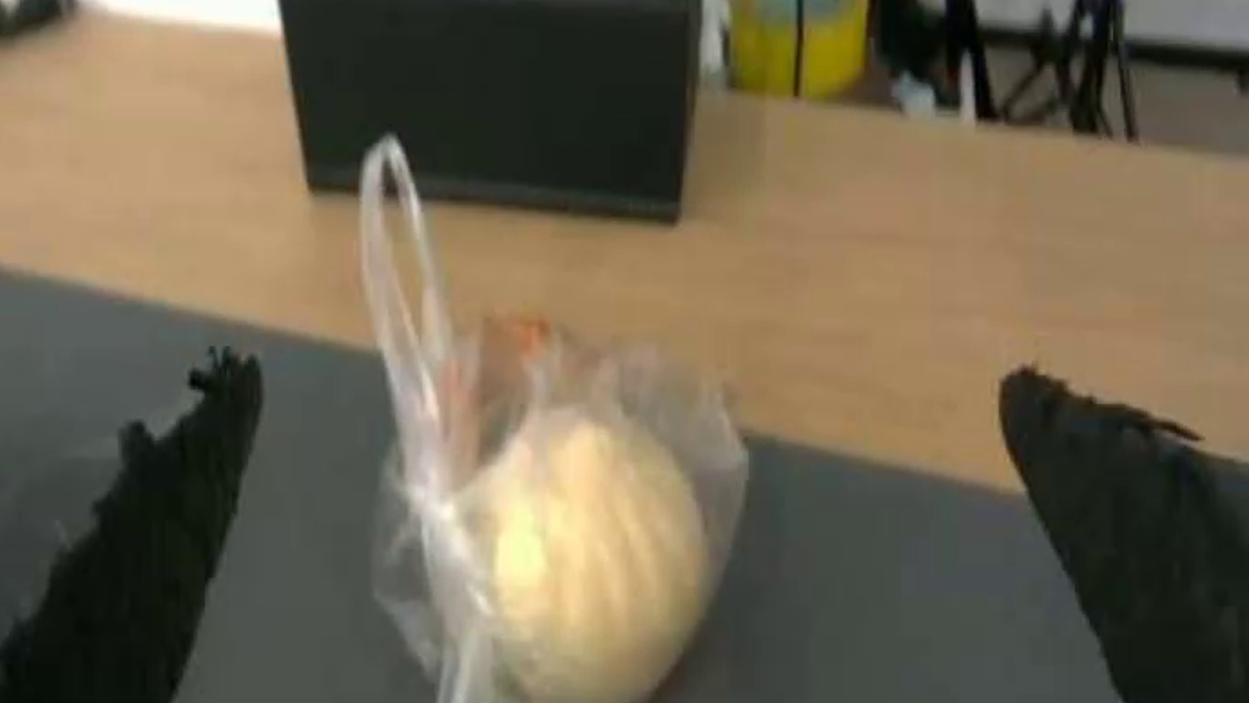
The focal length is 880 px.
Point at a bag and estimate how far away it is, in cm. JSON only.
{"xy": [562, 491], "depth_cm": 25.9}
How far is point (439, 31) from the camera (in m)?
0.421
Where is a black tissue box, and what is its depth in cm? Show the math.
Pixel: (532, 69)
Opposite edges: (285, 32), (697, 56)
Apparent size = sqrt((697 - 285)^2 + (56 - 32)^2) = 413 px
Actual size ≈ 20.3 cm
Distance = focal length * actual size / apparent size = 880 * 20.3 / 413 = 43.3 cm
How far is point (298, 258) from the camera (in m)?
0.438
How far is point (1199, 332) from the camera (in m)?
0.378
